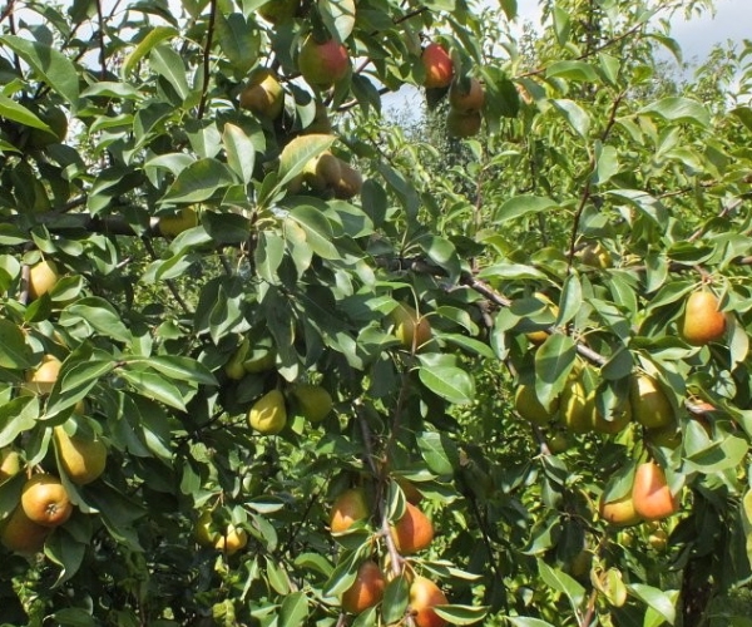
Operator: What's the end-to-end length of the red-blushed pear at (652, 493), in metres? Digits only.
Robot: 0.08
Operator: how wide would u say the yellow pear at (80, 457) is
Report lengths in metres. Digits only.
Robot: 0.06
Operator: Looking at the picture, what's the actual width of the red-blushed pear at (652, 493), in metres? Digits only.
Robot: 0.05
Operator: Give me the width of the green leaf at (199, 182), please. Report lengths in metres. Digits only.
Robot: 0.05
Operator: real length of the green leaf at (199, 182), in metres? Digits only.
Robot: 0.09
